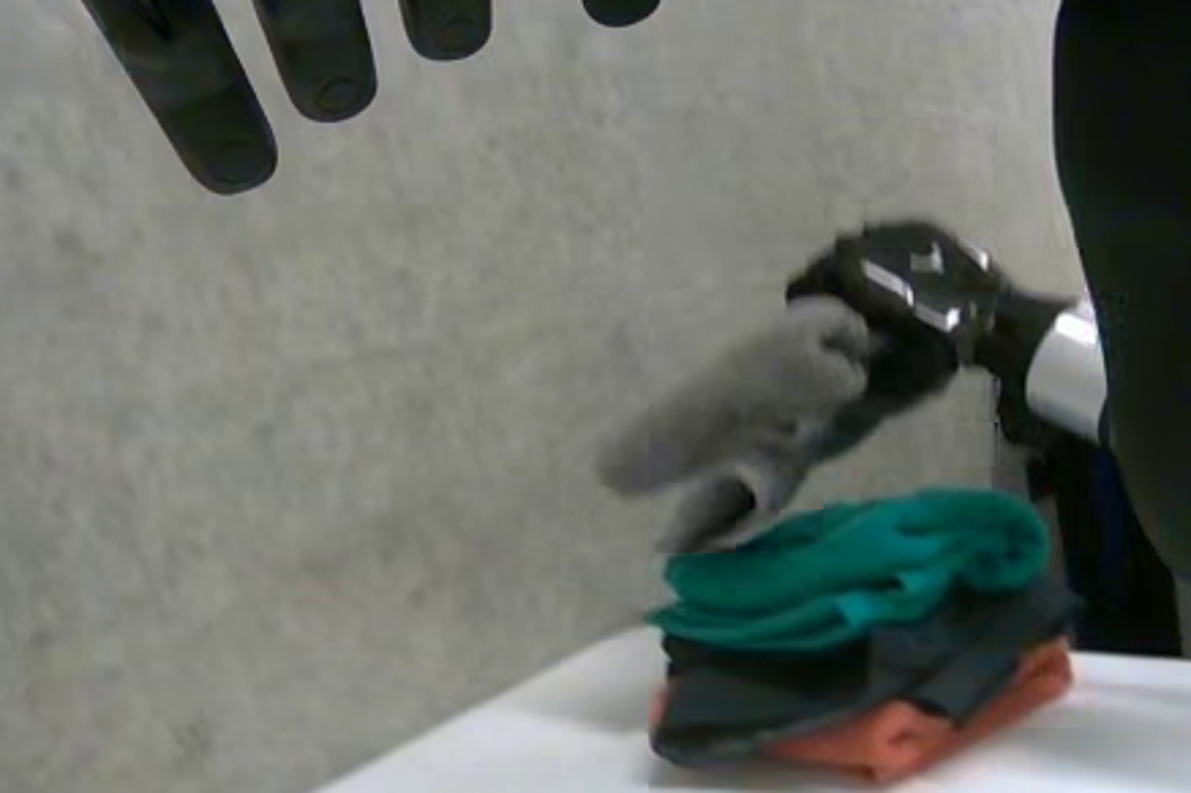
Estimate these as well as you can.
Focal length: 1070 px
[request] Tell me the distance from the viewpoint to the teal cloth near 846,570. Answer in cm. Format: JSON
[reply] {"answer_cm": 60.9}
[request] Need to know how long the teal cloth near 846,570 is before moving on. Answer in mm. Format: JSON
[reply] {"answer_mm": 249}
